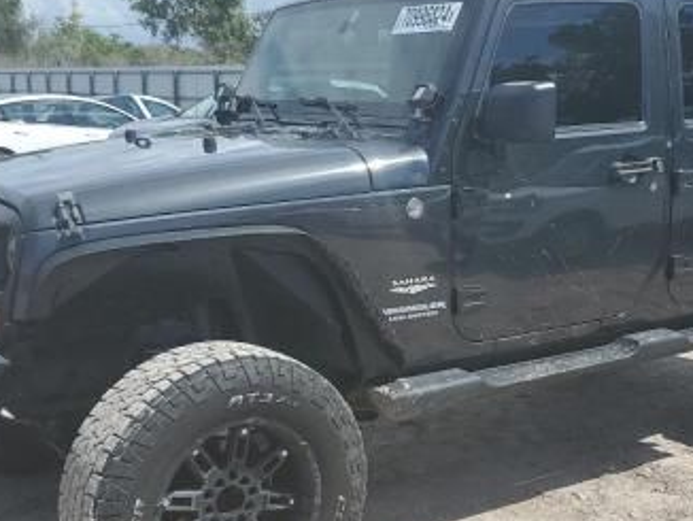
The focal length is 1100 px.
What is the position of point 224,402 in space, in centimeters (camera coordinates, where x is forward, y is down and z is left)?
(320, 41, 35)

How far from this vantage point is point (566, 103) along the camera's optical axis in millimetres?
4132

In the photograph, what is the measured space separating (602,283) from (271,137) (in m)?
1.39

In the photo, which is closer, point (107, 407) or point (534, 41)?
point (107, 407)

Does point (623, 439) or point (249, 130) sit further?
point (623, 439)

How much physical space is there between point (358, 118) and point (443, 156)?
18.2 inches

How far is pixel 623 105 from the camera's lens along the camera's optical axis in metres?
4.28

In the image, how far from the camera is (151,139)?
431 cm

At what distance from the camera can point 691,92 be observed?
4.48m

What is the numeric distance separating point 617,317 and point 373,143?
1287 millimetres

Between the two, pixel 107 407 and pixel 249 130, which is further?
pixel 249 130

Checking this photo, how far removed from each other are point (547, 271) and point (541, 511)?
1027mm

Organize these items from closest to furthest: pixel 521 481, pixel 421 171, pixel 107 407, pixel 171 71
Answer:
pixel 107 407 < pixel 421 171 < pixel 521 481 < pixel 171 71

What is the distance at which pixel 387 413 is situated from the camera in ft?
12.1

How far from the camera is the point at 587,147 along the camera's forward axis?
4.12m

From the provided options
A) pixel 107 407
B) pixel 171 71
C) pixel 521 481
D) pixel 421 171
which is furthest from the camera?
pixel 171 71

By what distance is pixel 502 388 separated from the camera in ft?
12.6

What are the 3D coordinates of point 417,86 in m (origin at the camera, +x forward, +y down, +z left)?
(3.95, -0.62, -0.25)

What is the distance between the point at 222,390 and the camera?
3197 millimetres

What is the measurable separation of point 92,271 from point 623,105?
217 centimetres

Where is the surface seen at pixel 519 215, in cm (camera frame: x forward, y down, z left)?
(395, -16, -62)

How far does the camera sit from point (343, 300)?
146 inches

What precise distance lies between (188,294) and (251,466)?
24.5 inches
